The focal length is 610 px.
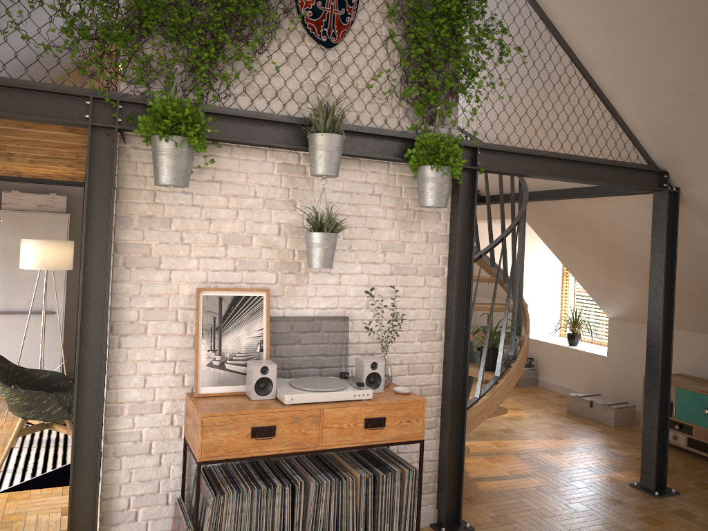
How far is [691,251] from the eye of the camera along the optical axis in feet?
17.5

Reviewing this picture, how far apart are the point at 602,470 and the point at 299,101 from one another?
13.2 ft

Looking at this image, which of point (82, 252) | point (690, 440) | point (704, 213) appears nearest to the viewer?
point (82, 252)

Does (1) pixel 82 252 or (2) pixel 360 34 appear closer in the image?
(1) pixel 82 252

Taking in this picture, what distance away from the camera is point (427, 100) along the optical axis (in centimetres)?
390

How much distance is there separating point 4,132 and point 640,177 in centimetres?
446

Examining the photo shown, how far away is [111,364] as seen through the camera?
3216 millimetres

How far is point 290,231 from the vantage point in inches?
142

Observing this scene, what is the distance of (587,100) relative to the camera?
471 cm

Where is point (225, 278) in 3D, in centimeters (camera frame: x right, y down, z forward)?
(-72, 22, 345)

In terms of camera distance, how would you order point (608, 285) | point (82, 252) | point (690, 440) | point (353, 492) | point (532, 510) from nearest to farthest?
point (82, 252) → point (353, 492) → point (532, 510) → point (690, 440) → point (608, 285)

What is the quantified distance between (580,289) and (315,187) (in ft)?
20.3

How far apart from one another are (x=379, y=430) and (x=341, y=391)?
0.31 m

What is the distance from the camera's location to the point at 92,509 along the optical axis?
315 cm

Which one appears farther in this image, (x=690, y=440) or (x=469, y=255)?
(x=690, y=440)

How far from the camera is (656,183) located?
4.78m

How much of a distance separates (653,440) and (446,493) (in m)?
1.87

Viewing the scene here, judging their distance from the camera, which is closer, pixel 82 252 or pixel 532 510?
pixel 82 252

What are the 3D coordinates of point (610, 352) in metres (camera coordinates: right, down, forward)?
(3.06, 1.36, 7.33)

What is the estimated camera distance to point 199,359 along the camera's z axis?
3.30m

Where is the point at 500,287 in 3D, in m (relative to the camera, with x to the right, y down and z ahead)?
(2.13, 0.70, 8.87)

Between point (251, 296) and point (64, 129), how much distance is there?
1.47 m

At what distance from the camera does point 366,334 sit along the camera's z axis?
381 centimetres
